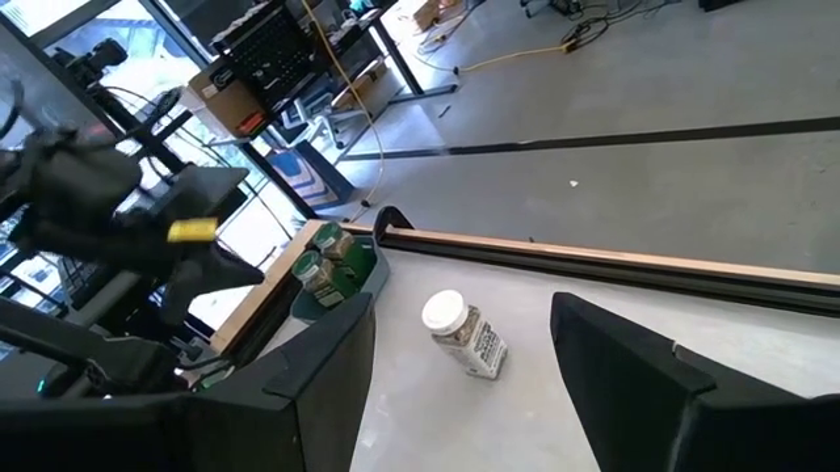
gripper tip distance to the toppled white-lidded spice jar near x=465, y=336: 310 mm
